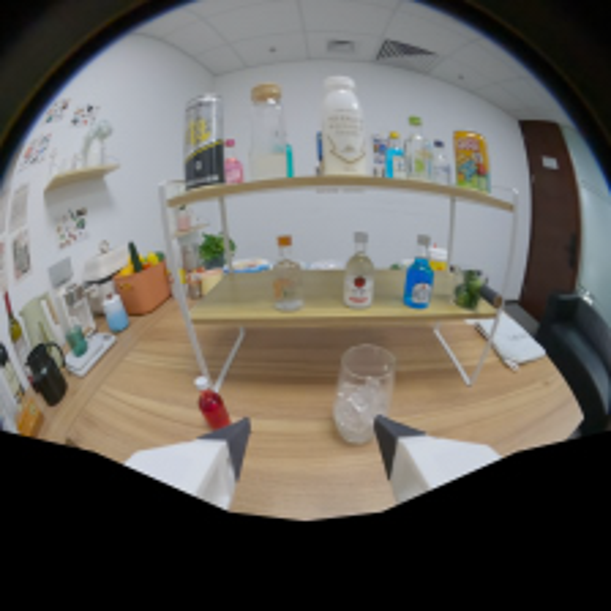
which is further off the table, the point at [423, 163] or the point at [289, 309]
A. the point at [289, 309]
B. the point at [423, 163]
B. the point at [423, 163]
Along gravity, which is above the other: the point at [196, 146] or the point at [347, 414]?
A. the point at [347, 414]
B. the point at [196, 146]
B. the point at [196, 146]
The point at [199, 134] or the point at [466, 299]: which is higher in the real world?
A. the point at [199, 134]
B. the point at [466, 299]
A. the point at [199, 134]
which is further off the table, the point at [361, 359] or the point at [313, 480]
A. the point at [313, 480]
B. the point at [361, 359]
B. the point at [361, 359]
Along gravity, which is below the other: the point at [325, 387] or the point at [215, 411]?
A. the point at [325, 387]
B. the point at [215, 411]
A. the point at [325, 387]
